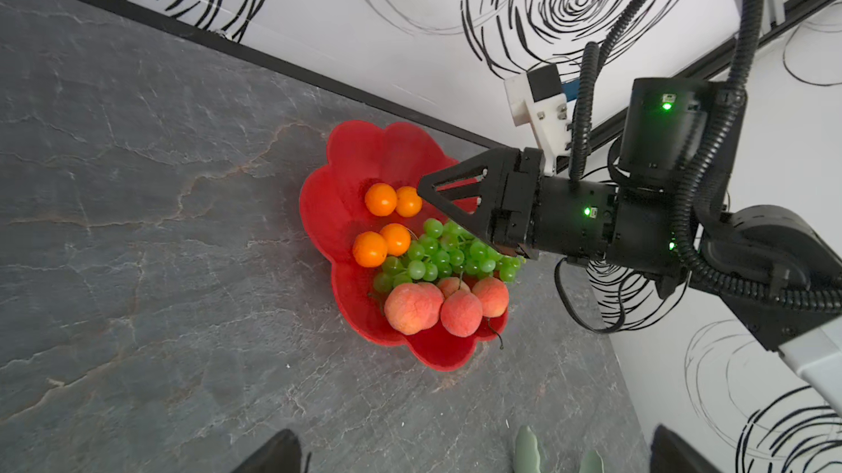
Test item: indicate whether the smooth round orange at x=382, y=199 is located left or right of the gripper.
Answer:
left
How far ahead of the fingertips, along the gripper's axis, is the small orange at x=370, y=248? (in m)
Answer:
0.250
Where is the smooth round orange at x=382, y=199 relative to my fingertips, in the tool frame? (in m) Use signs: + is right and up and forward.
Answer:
-0.094, -0.059, 0.301
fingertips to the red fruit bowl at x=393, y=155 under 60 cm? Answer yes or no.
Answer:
yes
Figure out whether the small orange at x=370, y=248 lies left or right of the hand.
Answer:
left
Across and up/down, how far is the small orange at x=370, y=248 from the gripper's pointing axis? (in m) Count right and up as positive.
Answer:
-0.097, -0.085
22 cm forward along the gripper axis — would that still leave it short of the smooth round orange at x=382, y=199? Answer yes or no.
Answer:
yes
